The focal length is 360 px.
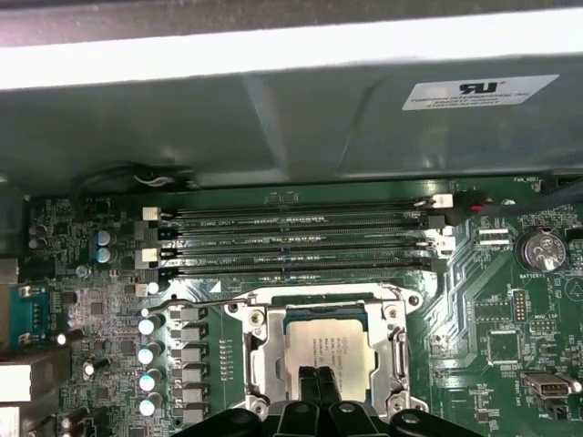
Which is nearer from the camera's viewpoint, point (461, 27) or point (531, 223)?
point (461, 27)

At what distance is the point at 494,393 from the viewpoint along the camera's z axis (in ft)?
0.600

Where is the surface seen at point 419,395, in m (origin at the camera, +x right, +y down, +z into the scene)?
(0.066, 0.089, 0.184)

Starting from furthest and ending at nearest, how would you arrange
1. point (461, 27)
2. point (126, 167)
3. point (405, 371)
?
point (405, 371) > point (126, 167) > point (461, 27)

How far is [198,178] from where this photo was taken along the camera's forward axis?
0.619 feet

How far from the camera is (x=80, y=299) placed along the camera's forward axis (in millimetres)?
194

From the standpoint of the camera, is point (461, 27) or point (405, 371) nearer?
point (461, 27)

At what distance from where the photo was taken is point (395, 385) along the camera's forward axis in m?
0.180

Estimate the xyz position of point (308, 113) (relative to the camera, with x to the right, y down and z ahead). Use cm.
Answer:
(0.4, -2.9, 9.6)

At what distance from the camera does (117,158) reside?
143 mm

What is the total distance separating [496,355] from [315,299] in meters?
0.097

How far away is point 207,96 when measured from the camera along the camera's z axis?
0.283ft

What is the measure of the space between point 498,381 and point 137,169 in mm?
206

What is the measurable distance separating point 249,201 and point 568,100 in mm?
139

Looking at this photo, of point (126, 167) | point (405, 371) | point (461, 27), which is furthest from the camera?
point (405, 371)

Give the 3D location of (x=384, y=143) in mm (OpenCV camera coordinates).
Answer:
(33, -28, 127)

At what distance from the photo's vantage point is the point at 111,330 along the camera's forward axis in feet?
0.631

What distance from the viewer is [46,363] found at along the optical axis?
0.572ft

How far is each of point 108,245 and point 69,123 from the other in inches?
4.05

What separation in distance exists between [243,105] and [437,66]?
0.152ft

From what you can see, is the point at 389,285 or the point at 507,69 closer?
the point at 507,69

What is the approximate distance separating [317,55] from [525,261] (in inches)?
6.62

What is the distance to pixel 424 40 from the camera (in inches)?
2.63
